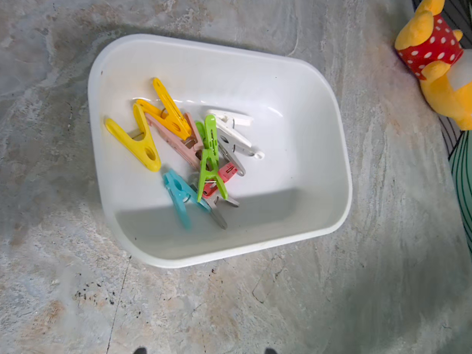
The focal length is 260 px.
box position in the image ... <291, 144>
